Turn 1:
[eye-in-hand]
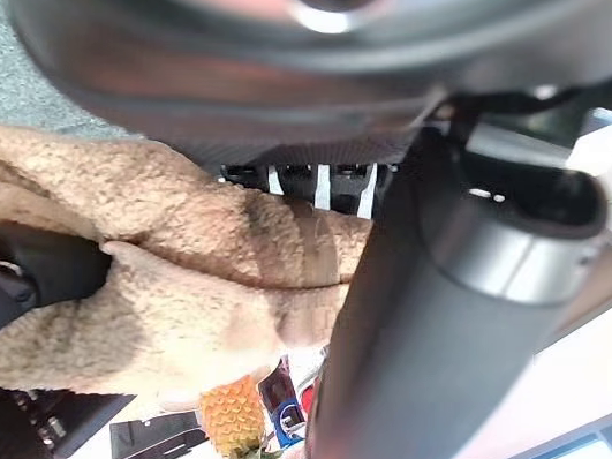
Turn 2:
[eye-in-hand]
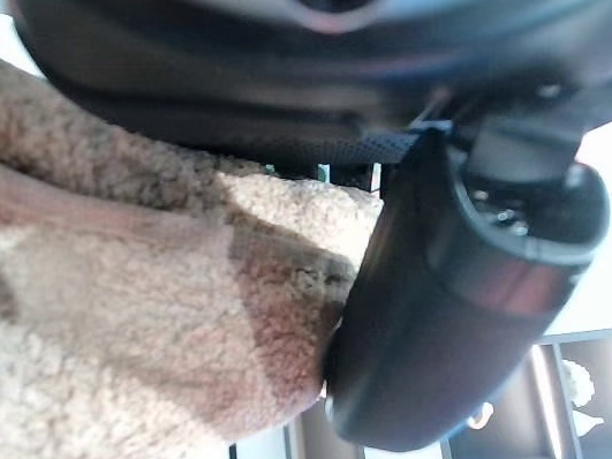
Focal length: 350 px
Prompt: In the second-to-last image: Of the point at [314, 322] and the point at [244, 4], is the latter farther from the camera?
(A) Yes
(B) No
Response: B

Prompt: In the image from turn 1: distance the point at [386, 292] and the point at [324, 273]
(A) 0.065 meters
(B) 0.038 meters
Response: A

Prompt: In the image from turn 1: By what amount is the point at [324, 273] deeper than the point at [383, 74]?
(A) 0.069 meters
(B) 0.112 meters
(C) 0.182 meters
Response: A

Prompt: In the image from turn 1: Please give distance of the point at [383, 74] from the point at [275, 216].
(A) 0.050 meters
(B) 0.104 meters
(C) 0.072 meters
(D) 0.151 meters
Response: C

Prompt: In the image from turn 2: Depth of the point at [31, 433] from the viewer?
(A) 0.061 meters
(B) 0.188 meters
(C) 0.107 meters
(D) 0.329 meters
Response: A

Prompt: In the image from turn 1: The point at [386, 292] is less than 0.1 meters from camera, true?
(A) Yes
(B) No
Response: A

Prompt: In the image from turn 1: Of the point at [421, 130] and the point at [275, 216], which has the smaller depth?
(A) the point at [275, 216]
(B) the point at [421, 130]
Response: B

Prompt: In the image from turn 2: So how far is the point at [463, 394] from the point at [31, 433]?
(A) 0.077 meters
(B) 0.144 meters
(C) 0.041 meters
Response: A

